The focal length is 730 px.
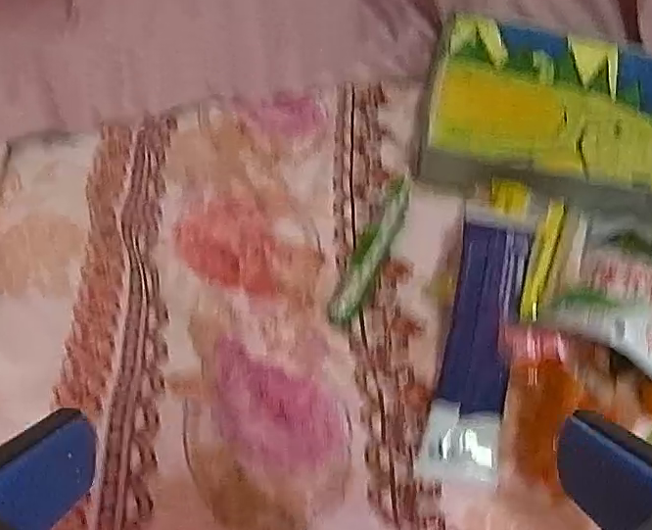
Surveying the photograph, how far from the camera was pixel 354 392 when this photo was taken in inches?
15.56

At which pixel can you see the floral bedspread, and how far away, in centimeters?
[225, 325], 40.4 centimeters

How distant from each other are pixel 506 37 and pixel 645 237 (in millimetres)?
291

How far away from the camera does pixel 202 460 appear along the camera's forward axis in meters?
0.36

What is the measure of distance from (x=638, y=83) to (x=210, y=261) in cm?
47.6

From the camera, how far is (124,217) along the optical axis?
0.48 metres

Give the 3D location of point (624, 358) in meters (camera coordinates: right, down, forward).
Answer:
(0.171, 0.054, 0.392)

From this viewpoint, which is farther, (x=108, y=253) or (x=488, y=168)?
(x=488, y=168)

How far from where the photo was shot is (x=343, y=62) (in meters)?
0.65

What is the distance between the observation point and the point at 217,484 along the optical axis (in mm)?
351

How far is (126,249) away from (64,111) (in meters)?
0.16

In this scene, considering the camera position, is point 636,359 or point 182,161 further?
point 182,161

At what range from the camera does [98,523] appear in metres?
0.32

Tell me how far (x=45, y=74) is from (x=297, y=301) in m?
0.31

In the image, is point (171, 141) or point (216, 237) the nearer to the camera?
point (216, 237)

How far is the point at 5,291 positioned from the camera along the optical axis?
418 millimetres

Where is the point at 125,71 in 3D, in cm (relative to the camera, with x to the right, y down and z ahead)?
(-17.0, -16.4, 58.6)

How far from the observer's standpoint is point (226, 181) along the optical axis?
0.51 meters
